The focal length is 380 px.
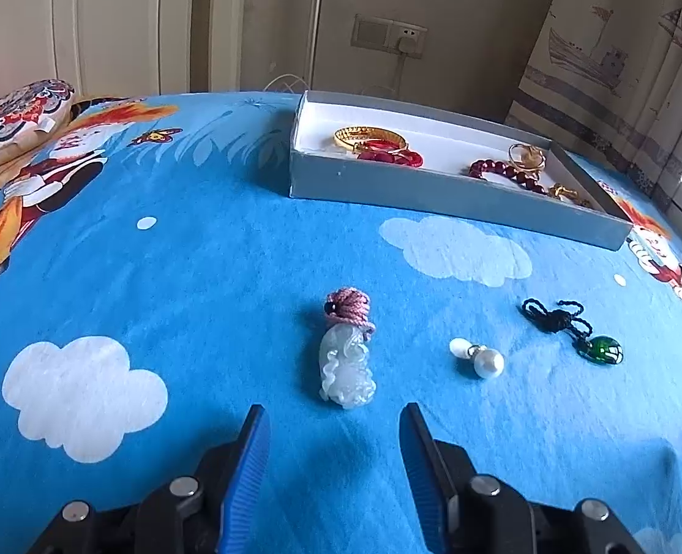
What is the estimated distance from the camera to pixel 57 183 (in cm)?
24.1

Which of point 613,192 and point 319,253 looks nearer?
point 319,253

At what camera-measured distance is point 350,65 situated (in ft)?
2.756

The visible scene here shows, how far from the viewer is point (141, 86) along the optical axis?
0.779 m

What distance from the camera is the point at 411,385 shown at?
0.498ft

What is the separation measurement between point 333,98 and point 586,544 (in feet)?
1.285

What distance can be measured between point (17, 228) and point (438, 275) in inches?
11.40

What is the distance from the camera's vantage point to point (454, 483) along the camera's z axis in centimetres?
7.5

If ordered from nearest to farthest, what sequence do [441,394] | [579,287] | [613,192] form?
[441,394], [579,287], [613,192]

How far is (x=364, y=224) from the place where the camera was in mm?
232

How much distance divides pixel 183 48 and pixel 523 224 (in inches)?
34.47

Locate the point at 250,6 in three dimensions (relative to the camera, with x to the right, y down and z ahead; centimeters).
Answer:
(-20.9, -66.1, 72.0)

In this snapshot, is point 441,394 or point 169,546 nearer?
point 169,546

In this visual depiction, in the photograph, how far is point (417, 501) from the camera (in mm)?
89

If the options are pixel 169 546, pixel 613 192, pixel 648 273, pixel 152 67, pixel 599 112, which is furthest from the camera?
pixel 152 67

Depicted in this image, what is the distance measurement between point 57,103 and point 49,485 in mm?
743

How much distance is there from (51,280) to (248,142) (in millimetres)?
195

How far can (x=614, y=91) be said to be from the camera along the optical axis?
53.6cm

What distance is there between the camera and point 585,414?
5.88 inches

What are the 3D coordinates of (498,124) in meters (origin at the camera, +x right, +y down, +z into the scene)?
(0.174, -0.175, 0.375)

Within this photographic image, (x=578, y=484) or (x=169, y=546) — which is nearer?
(x=169, y=546)

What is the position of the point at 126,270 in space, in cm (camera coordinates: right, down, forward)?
(-11.4, -0.6, 17.9)

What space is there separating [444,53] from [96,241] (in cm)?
92.6
